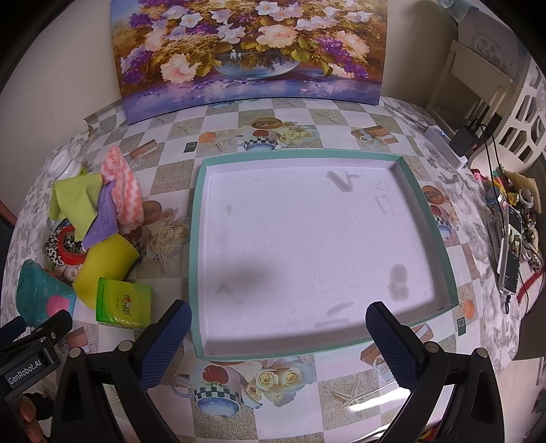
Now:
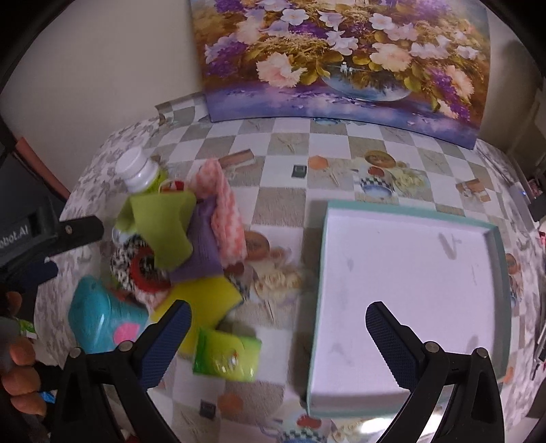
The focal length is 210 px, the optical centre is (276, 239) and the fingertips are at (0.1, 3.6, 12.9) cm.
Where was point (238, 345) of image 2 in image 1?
[131, 290]
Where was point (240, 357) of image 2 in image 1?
[133, 302]
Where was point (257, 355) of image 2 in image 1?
[148, 299]
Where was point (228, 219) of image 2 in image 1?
[128, 192]
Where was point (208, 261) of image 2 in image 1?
[108, 224]
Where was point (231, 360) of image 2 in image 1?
[125, 305]
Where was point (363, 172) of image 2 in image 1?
[248, 136]
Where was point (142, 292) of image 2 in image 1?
[68, 266]
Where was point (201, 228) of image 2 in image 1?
[104, 200]
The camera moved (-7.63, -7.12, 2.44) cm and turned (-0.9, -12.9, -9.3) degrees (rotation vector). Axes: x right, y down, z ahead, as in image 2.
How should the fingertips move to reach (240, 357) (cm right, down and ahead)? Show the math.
In image 1: (133, 302)
Lens distortion: too large to triangulate
Depth ≈ 17.2 cm
Right of the camera ≈ -3.3 cm
Down from the camera ≈ 11.0 cm
Offset = (right, down, depth) − fingertips = (-3.3, 11.0, 17.2) − (0.1, 3.6, 12.9) = (-3.4, 7.4, 4.3) cm
Would the fingertips close on that exact spot? no
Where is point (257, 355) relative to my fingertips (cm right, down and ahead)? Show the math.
In image 1: (148, 299)
Lens distortion: too large to triangulate
Depth ≈ 18.0 cm
Right of the camera ≈ -1.9 cm
Down from the camera ≈ 11.1 cm
Offset = (right, down, depth) − fingertips = (-1.9, 11.1, 18.0) − (0.1, 3.6, 12.9) = (-2.0, 7.5, 5.1) cm
Would the fingertips close on that exact spot? no
